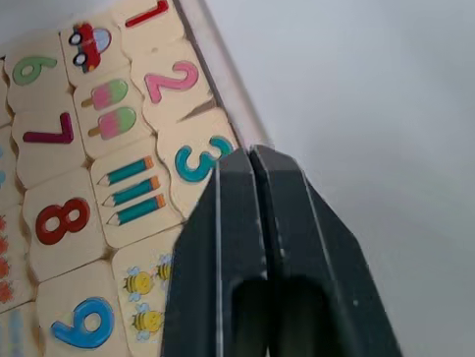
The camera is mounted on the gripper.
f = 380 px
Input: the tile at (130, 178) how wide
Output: 1 inch
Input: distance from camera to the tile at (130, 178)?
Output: 5 inches
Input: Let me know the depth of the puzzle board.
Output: 6 inches
